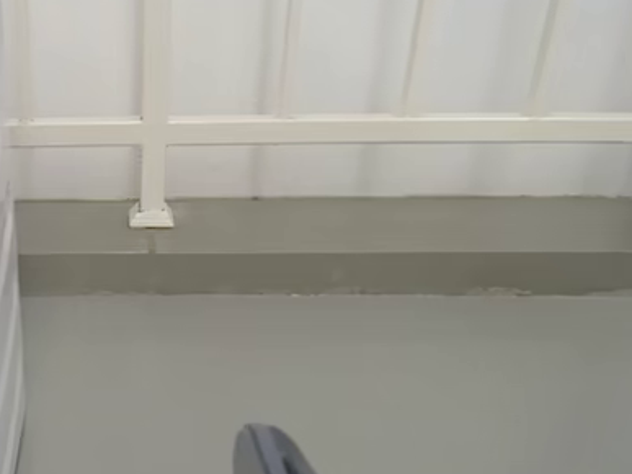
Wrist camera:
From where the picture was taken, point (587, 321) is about 1.27 m away.
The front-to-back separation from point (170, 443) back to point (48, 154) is 0.38 m.
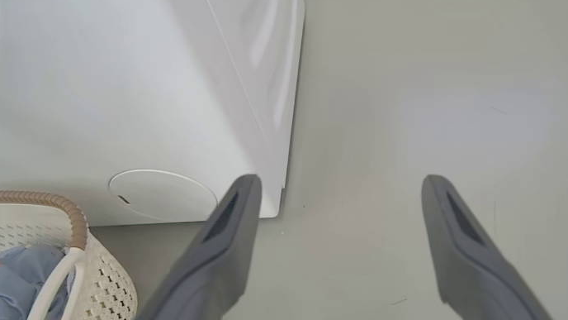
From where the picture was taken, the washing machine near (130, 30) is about 0.25 m away.
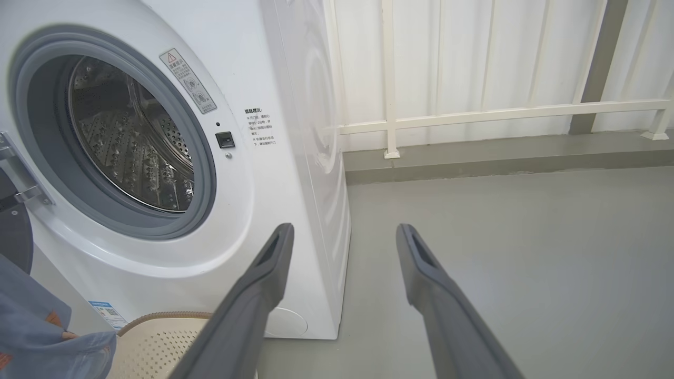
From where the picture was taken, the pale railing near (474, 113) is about 1.06 m away.
